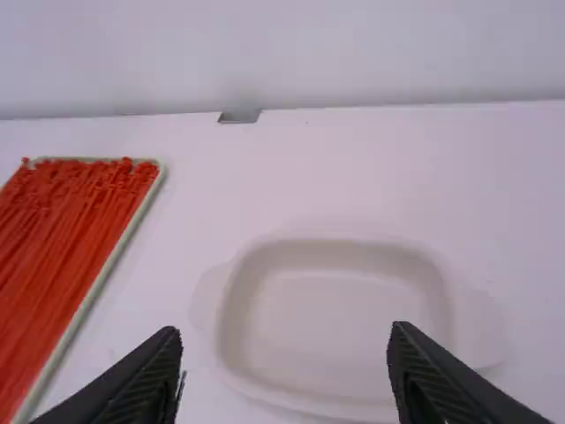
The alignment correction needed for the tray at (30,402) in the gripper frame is 22.8cm left and 21.1cm down.
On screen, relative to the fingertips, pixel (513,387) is lower.
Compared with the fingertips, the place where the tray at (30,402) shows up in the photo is lower.
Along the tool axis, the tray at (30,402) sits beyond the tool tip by 13.2cm.
